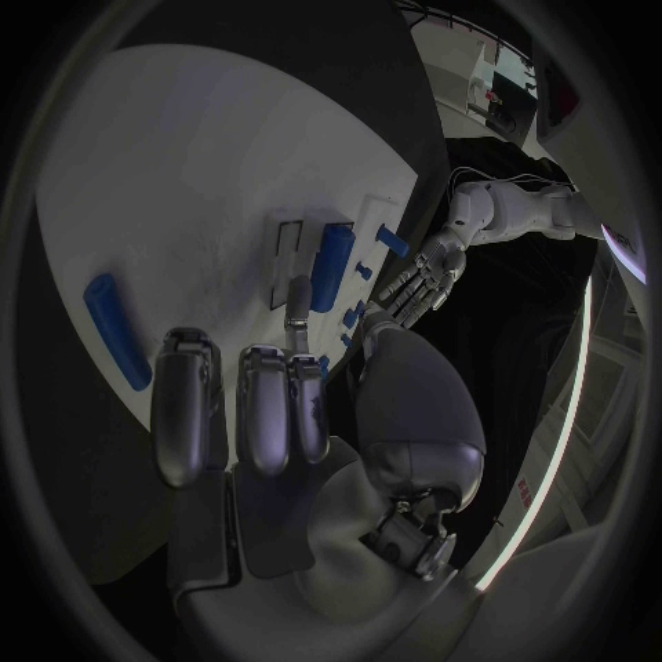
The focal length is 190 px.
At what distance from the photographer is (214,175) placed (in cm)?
6.4

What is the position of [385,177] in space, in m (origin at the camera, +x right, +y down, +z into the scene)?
(0.067, -0.139, 0.178)

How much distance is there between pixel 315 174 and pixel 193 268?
0.089 m

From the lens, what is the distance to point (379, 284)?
40.0 centimetres

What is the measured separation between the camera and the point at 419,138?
192mm

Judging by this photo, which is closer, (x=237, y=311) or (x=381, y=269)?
(x=237, y=311)

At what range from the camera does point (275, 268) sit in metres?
0.116

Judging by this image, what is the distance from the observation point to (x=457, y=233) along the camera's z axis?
0.310 metres

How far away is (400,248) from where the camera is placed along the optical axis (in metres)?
0.211

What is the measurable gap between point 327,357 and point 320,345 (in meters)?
0.045

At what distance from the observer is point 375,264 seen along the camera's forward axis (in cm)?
30.4

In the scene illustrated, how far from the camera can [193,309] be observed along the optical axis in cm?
9.1

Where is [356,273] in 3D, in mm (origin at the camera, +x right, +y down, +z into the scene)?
(43, -65, 258)

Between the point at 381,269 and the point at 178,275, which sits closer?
the point at 178,275

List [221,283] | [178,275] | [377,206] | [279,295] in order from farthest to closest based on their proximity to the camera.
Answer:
[377,206] > [279,295] > [221,283] > [178,275]

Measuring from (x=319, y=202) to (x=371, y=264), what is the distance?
180 millimetres

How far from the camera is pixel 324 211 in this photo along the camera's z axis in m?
0.135

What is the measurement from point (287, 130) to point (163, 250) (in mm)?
79

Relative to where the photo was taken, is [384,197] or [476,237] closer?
[384,197]

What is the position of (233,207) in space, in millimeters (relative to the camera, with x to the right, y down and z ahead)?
(-47, -51, 81)

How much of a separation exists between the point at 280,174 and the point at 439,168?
1.467 feet

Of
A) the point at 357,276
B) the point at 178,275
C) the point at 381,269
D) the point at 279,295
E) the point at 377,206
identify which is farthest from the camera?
the point at 381,269

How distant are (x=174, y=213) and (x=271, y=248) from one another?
0.209 feet
